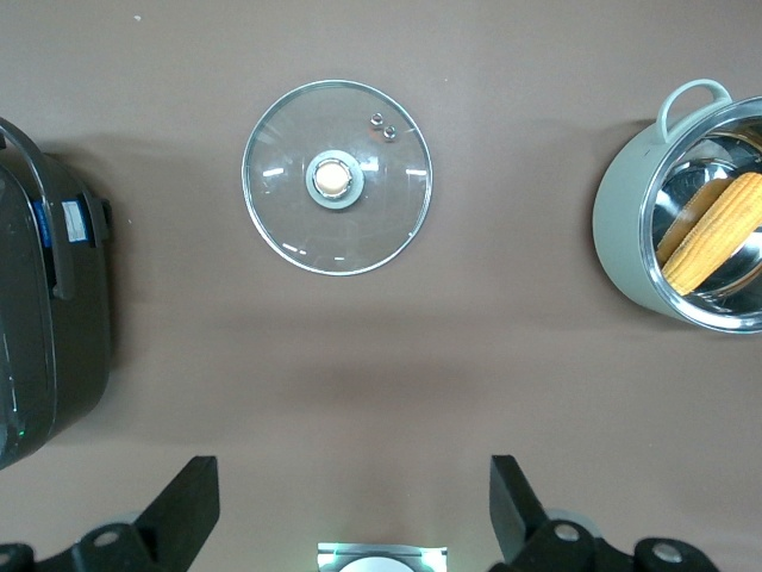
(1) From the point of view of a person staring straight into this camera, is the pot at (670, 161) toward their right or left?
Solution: left
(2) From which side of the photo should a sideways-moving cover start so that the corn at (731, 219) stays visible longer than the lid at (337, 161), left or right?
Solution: left
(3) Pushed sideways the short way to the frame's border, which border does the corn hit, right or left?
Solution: right
